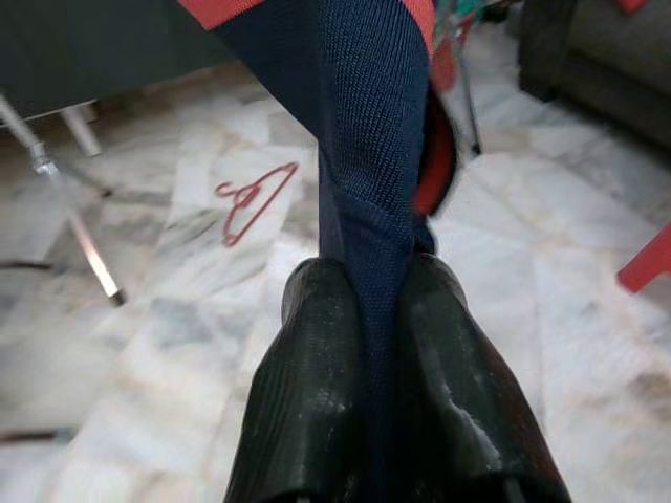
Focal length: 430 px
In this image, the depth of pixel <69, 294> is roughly 103.9 centimeters.
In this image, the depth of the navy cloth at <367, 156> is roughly 7.5 centimeters.
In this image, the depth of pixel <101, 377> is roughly 88.9 centimeters.
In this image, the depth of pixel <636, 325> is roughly 87.5 centimeters.
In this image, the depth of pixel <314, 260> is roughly 8.2 centimeters.
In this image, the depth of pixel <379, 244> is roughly 7.4 centimeters.
